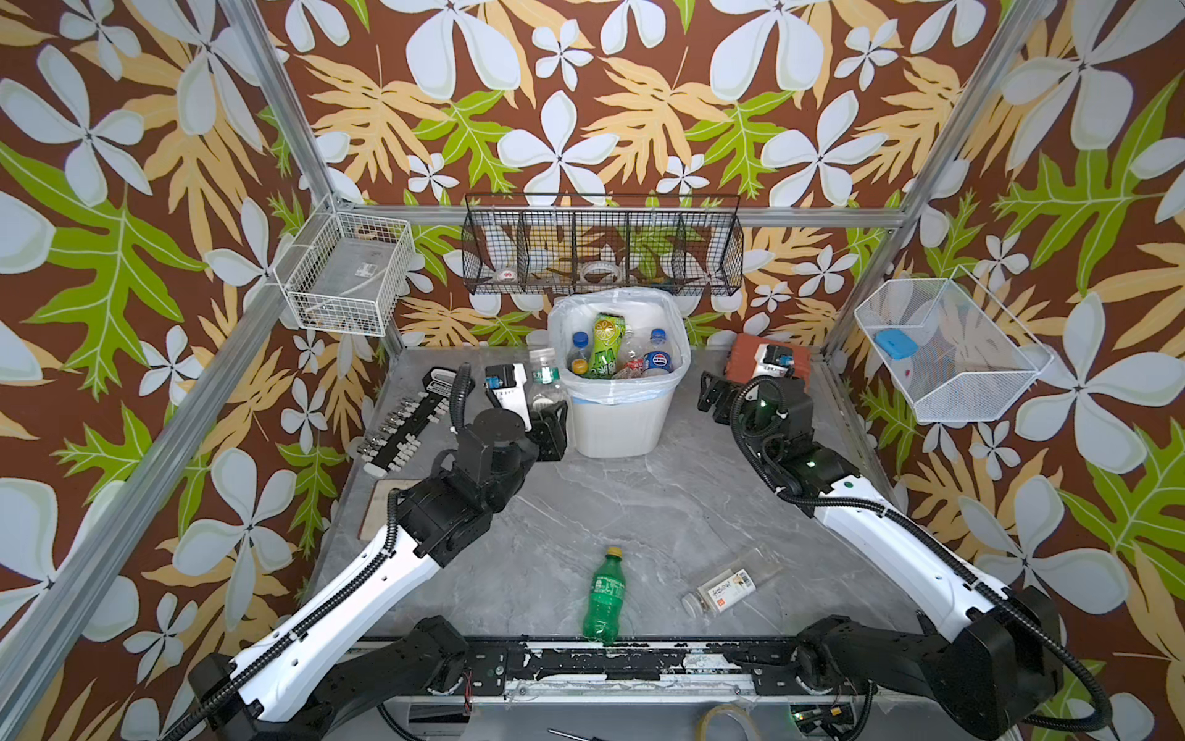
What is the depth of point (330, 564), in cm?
87.7
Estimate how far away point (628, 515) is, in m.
0.93
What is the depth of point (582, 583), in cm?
85.1
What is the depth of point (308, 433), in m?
0.89
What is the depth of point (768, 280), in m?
1.09
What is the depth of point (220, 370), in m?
0.63
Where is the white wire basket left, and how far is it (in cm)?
(345, 273), 86.3 cm
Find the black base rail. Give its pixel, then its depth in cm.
(818, 664), 66.2 cm
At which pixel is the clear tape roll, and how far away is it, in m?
(595, 272), 0.998 m
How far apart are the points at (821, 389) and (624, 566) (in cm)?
69.7
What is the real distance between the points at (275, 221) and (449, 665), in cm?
78.5
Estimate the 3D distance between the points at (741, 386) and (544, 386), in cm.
30.4
